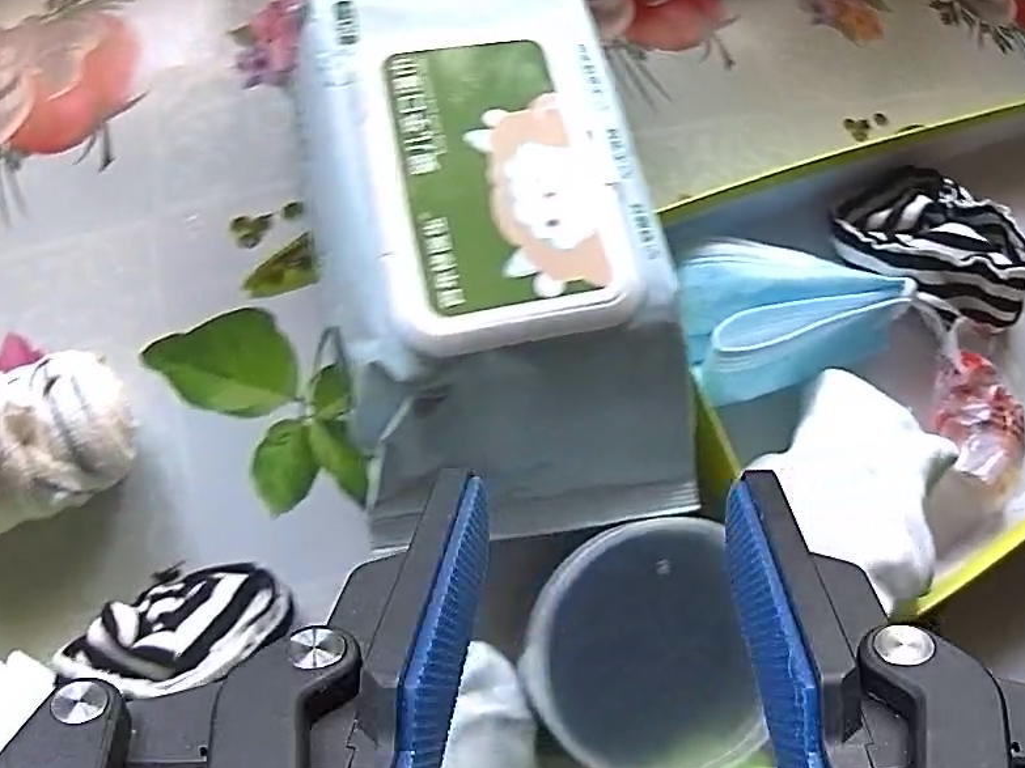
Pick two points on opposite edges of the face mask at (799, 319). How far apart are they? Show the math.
True span ~ 4.6 cm
Opposite edges: (790, 249), (809, 383)
Span in the image = sqrt((809 - 790)**2 + (383 - 249)**2) = 135 px
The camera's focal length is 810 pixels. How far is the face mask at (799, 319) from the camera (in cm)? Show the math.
Depth = focal length * true span / span in the image = 810 * 4.6 / 135 = 27.6 cm
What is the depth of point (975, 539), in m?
0.27
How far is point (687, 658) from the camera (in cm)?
18.8
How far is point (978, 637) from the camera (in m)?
0.27
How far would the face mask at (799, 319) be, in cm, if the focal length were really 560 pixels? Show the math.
Depth = focal length * true span / span in the image = 560 * 4.6 / 135 = 19.1 cm
